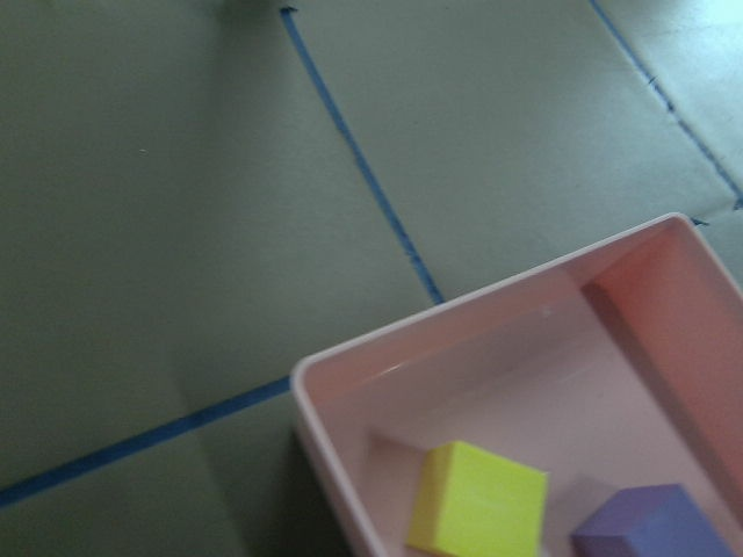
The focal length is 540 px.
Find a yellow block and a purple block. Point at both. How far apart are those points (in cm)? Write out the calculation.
Yellow block: at (481, 499), depth ≈ 31.7 cm
Purple block: at (654, 521), depth ≈ 33.7 cm
Offset in the image plane ≈ 11.5 cm
Depth offset = 33.7 − 31.7 = 2.0 cm
Total distance = √(offset in the image plane² + depth offset²) = √(11.5² + 2.0²) = 11.7 cm
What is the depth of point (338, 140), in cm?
48.2
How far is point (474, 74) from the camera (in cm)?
56.4
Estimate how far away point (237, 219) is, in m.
0.42
